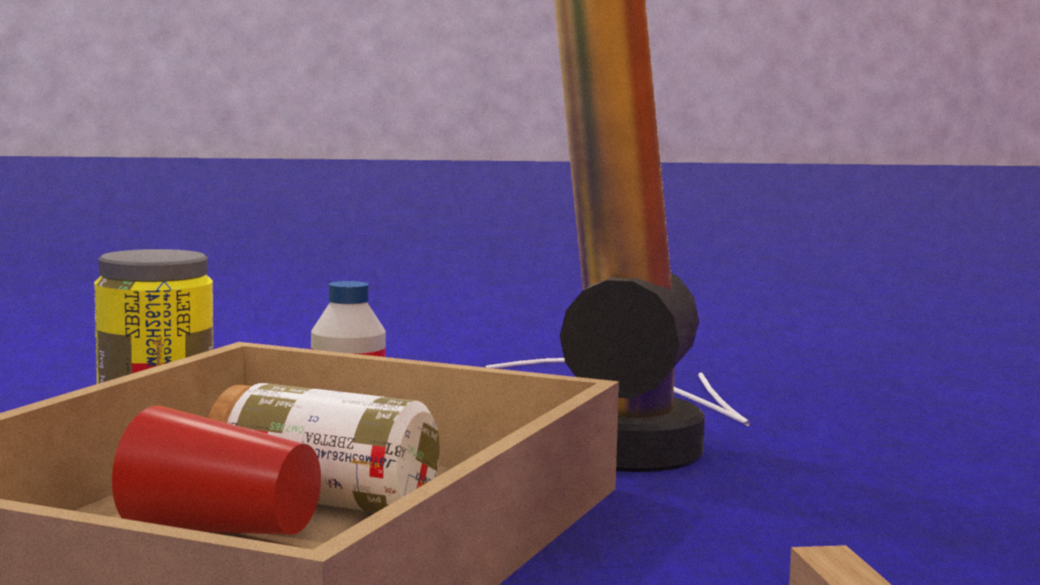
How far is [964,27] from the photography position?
4687 mm

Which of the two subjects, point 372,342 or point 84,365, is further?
point 84,365

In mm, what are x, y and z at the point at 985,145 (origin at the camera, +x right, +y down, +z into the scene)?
(1532, -482, 4763)

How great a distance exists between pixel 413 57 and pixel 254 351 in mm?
3398

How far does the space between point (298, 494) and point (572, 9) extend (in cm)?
40.0

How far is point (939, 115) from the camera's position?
185.74 inches

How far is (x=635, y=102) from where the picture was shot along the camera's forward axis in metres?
1.023

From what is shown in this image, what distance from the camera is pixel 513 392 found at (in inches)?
39.25

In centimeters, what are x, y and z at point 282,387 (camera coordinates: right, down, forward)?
(-15.3, 6.2, 93.5)

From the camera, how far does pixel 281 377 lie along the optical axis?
1066 mm

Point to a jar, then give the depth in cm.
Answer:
[344, 439], 88.7 cm

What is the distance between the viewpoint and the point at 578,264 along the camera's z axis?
2.129m

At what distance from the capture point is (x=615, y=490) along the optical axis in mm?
987

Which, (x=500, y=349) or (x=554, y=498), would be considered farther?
(x=500, y=349)

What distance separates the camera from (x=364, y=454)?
0.880 meters

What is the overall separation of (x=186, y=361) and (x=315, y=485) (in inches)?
8.19

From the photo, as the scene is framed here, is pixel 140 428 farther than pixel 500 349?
No

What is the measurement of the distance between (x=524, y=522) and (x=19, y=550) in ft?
0.931
